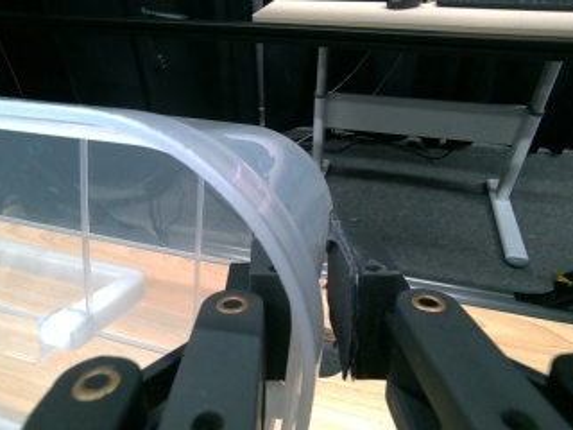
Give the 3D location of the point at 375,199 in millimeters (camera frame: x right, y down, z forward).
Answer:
(367, -63, 1626)

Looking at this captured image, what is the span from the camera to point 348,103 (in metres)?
1.530

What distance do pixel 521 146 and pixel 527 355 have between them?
135.0cm

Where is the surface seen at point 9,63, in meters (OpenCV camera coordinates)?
(-0.859, -0.470, 1.177)

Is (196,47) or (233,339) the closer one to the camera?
(233,339)

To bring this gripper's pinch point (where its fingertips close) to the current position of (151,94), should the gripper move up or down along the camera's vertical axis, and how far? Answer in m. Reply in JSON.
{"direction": "up", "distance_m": 0.443}

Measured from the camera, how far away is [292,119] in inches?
79.86

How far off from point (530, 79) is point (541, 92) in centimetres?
44.8

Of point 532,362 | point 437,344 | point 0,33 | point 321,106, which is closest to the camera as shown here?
point 437,344

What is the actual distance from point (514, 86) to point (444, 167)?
44.9 centimetres

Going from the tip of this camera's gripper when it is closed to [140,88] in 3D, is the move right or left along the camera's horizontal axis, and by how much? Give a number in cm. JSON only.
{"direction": "left", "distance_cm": 52.4}

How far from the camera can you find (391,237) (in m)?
1.449

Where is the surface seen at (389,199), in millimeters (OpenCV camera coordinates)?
(426, -63, 1626)

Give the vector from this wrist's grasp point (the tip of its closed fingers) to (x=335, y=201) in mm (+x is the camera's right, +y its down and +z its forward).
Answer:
(196, -62, 1500)

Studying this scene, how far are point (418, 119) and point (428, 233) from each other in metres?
0.443

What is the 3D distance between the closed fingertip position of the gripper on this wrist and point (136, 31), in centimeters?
107.1

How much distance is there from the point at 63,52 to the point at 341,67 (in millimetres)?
1055

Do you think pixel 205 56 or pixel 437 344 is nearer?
pixel 437 344

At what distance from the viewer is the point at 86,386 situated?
53 millimetres

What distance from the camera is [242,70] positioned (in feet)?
6.368

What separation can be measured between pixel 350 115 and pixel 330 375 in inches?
53.91

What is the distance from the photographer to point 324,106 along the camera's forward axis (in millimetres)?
1540

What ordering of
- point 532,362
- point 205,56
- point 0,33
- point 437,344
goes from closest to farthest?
point 437,344
point 532,362
point 0,33
point 205,56

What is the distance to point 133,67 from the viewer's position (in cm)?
131.9

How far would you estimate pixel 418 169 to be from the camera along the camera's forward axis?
1797 millimetres

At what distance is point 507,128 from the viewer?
4.751ft

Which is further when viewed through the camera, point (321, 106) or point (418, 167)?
point (418, 167)
